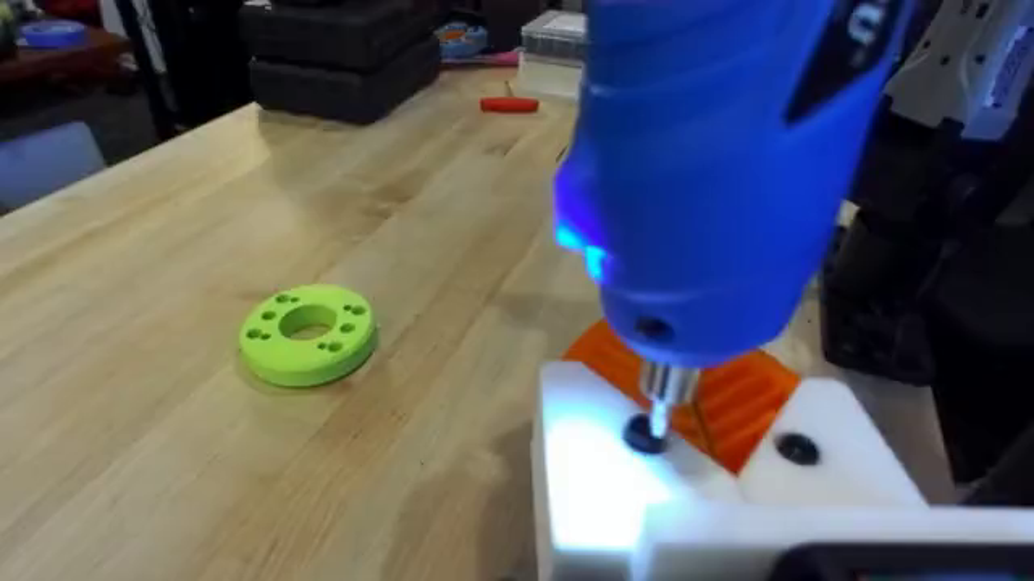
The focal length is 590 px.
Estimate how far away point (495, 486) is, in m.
0.328
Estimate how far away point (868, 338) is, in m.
0.422
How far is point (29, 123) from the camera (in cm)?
256.8
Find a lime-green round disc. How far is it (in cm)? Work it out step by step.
Pixel: (307, 339)
Opposite edges: (242, 355), (372, 317)
Apparent span = sqrt((372 - 242)**2 + (355 - 317)**2) = 135 px
Actual span ~ 8.5 cm
Distance = focal length * actual span / apparent span = 590 * 8.5 / 135 = 37.1 cm
